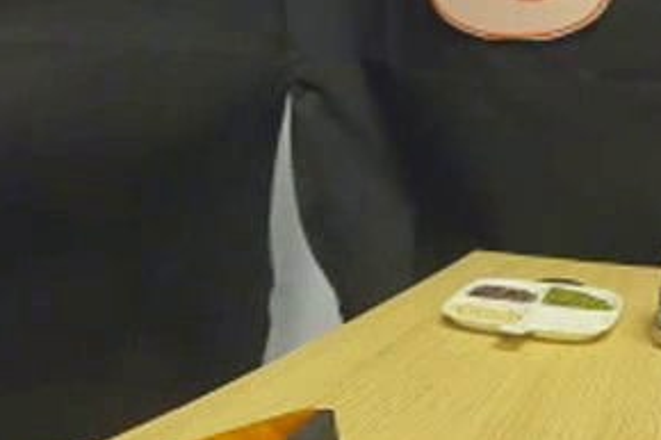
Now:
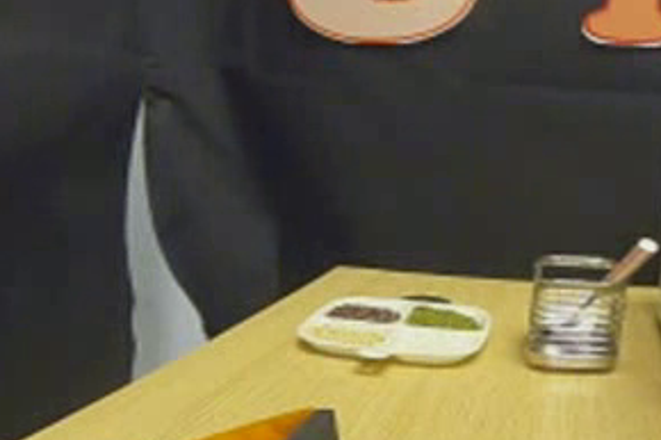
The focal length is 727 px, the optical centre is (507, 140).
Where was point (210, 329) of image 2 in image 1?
[346, 312]
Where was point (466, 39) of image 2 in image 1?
[602, 37]
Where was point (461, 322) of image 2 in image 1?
[593, 303]
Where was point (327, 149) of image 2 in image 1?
[467, 140]
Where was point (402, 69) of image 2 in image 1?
[541, 65]
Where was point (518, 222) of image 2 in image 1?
[656, 208]
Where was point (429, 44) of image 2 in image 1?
[567, 41]
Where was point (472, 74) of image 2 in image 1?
[608, 70]
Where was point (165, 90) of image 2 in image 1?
[312, 83]
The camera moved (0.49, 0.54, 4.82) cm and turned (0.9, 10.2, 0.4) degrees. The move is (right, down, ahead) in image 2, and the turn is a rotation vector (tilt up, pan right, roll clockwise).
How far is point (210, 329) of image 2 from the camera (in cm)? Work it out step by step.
Match in image 1: (346, 312)
Lens distortion: too large to triangulate
Depth by eye ≈ 110.4 cm
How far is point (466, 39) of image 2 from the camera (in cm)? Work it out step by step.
Match in image 1: (602, 37)
Lens distortion: too large to triangulate
Depth by eye ≈ 100.5 cm
